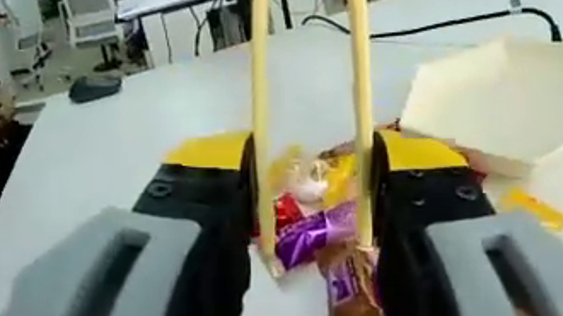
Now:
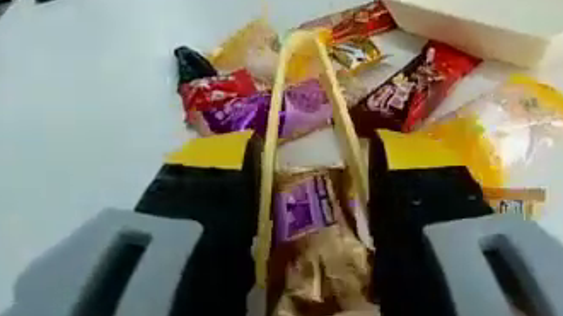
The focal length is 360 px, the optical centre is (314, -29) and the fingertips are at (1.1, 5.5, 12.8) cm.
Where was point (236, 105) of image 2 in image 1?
[288, 230]
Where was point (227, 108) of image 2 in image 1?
[282, 233]
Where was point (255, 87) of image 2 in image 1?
[301, 213]
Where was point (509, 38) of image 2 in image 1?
[506, 162]
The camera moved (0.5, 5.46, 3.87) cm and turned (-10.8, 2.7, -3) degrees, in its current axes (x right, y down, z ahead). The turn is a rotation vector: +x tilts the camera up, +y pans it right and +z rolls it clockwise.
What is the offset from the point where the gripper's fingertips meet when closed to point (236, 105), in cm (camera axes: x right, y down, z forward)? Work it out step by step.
In image 1: (288, 230)
Lens distortion: too large to triangulate
Estimated depth ≈ 16.3 cm
Right of the camera ≈ -3.8 cm
Down from the camera ≈ 6.4 cm
From the fingertips = (right, down, depth) − fingertips = (-3.8, 6.4, 16.3) − (1.1, 5.5, 12.8) = (-4.9, 0.9, 3.5) cm
Would closing now pinch that exact spot? no
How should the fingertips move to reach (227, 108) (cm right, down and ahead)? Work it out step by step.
In image 1: (282, 233)
Lens distortion: too large to triangulate
Estimated depth ≈ 16.3 cm
Right of the camera ≈ -4.2 cm
Down from the camera ≈ 6.7 cm
From the fingertips = (right, down, depth) − fingertips = (-4.2, 6.7, 16.3) − (1.1, 5.5, 12.8) = (-5.3, 1.2, 3.5) cm
Would closing now pinch that exact spot? no
